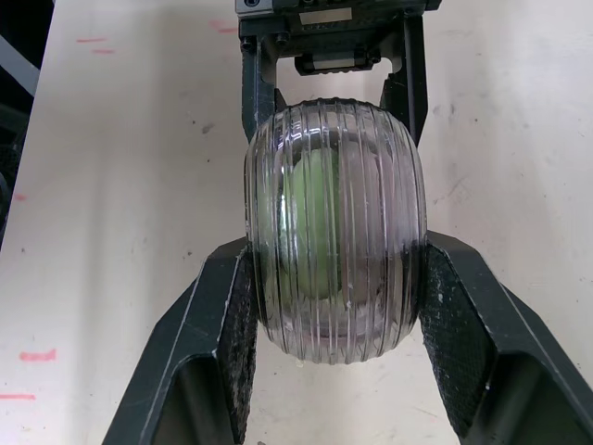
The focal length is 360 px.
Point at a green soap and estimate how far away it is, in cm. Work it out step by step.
Position in the image: (308, 180)
Opposite edges: (308, 154), (311, 298)
Size in pixels = √((311 - 308)² + (298 - 154)²) = 144 px
Actual size ≈ 3.3 cm
Depth = focal length × actual size / size in pixels = 360 × 3.3 / 144 = 8.2 cm
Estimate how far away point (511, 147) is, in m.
0.20
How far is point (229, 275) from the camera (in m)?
0.07
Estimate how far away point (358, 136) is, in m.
0.09
